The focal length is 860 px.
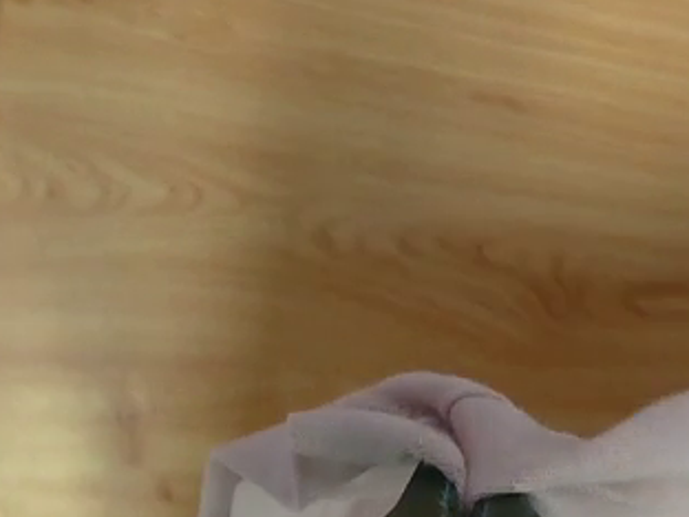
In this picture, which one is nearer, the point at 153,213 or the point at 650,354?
the point at 153,213

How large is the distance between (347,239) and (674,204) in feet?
0.546

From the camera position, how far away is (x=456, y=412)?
13.5cm

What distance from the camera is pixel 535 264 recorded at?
403 millimetres

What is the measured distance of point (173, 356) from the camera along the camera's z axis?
0.371 metres

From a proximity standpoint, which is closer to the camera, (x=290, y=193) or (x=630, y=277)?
(x=290, y=193)

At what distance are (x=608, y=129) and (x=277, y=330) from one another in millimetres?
183

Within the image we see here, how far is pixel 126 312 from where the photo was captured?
36.7cm

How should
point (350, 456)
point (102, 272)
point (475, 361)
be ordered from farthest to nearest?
1. point (475, 361)
2. point (102, 272)
3. point (350, 456)

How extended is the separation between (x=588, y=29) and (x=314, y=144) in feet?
0.466

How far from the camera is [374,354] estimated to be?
388 millimetres

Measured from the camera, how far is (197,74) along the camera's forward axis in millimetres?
372

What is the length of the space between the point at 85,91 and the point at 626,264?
0.252 metres

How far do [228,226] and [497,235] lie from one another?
0.397 feet

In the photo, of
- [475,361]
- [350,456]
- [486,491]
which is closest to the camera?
[486,491]

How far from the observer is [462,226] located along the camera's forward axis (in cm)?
39.5

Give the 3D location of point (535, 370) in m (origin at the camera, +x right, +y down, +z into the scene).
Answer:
(0.091, 0.053, 0.404)

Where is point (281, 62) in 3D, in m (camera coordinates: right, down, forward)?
(-0.025, -0.081, 0.378)

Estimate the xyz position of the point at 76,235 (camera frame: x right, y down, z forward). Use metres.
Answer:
(-0.105, -0.008, 0.363)

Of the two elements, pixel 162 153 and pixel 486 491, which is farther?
pixel 162 153

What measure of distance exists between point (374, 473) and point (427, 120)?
27.2 cm

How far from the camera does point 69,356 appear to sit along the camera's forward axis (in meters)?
0.363

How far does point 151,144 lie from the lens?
1.209ft
